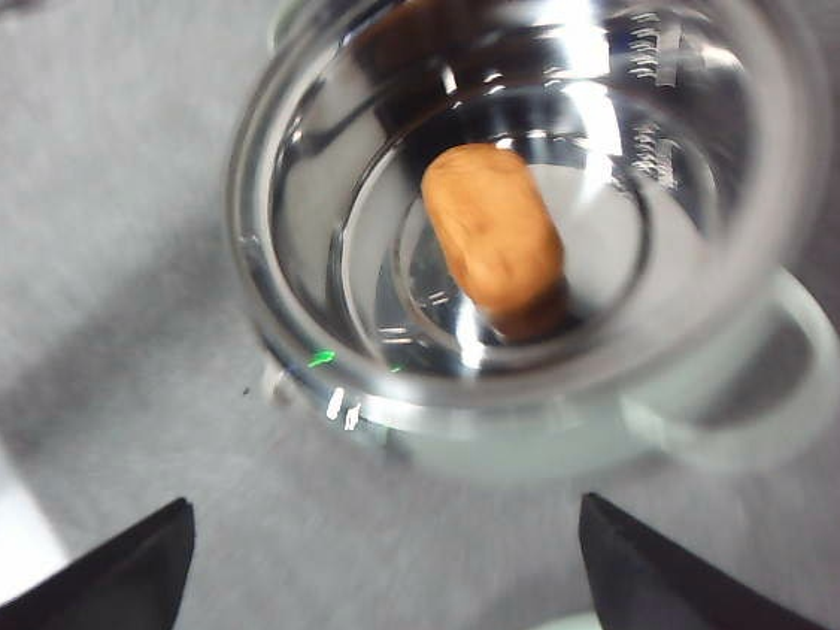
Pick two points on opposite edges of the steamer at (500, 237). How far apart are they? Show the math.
Actual size ≈ 21.8 cm
Edges: (230, 237), (801, 237)
Size in the image = 801 - 230 = 571 px
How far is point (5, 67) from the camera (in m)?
0.622
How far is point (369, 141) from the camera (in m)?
0.336
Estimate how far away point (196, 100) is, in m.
0.527
